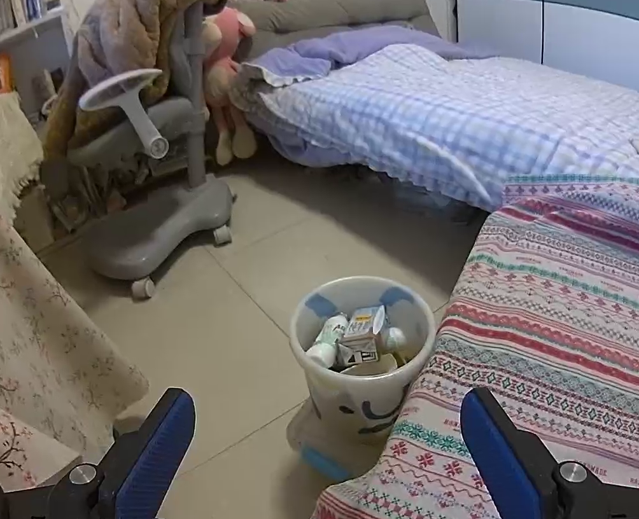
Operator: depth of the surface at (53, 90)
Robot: Maybe 1.23 metres.
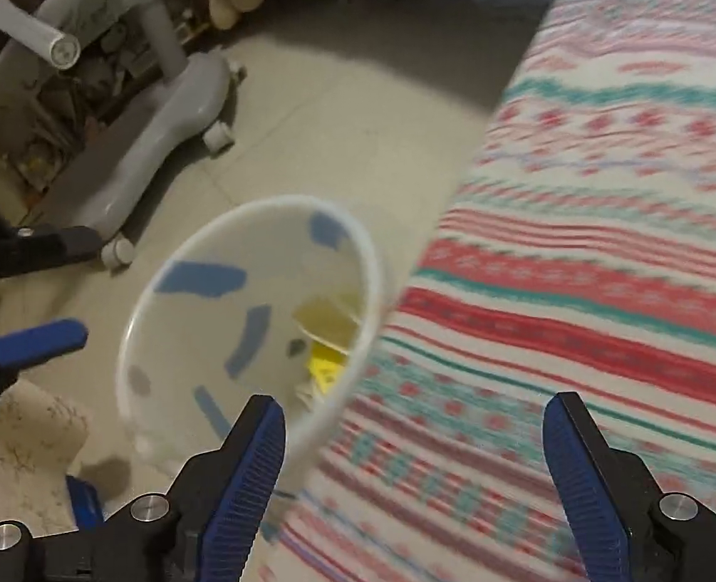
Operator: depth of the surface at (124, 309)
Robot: Maybe 0.93 metres.
